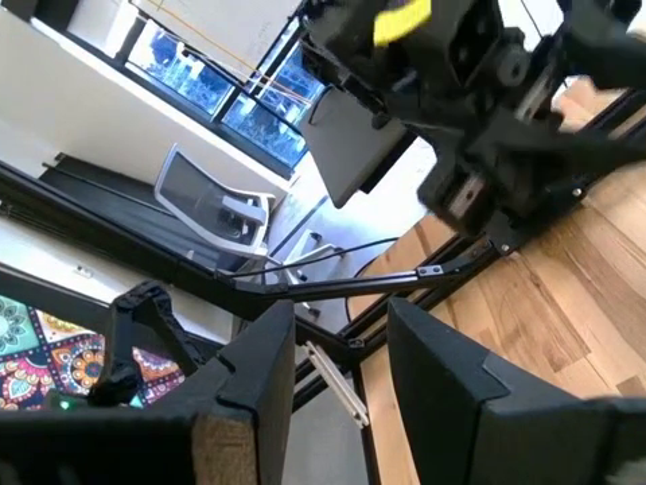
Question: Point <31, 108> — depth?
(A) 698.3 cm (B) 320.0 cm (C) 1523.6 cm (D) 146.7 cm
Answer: (B)

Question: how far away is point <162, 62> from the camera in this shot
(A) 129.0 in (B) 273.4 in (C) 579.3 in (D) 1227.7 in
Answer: (A)

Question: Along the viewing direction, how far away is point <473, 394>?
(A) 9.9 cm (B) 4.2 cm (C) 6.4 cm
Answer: (C)

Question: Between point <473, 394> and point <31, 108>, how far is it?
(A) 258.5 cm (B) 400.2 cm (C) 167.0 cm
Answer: (B)

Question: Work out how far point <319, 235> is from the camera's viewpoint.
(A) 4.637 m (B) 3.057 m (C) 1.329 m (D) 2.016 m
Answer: (B)

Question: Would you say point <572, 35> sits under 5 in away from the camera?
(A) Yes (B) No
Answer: (B)

